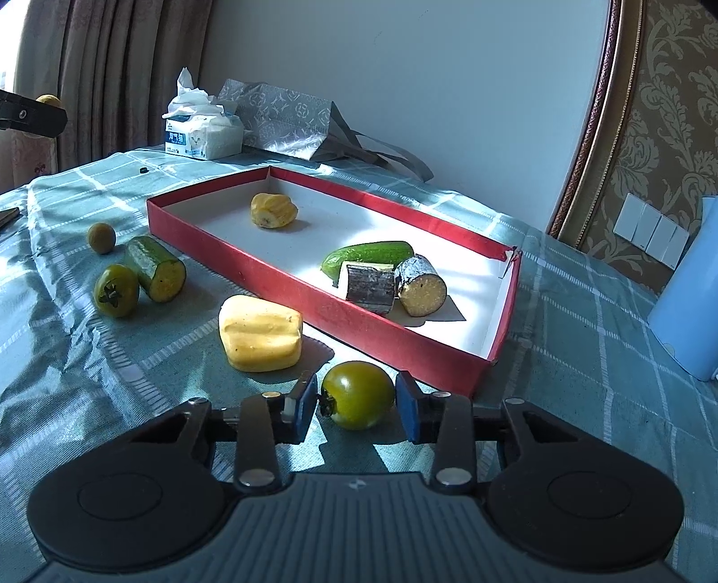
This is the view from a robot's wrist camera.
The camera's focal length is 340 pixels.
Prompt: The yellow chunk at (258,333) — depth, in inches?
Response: The depth is 7 in.

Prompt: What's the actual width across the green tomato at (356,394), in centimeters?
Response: Looks like 3 cm.

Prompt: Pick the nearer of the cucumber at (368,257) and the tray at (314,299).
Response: Pretty sure it's the tray.

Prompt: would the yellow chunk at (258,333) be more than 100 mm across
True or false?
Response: False

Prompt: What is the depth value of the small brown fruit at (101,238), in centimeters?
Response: It's about 23 cm away.

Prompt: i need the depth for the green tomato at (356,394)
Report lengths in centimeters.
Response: Roughly 14 cm.

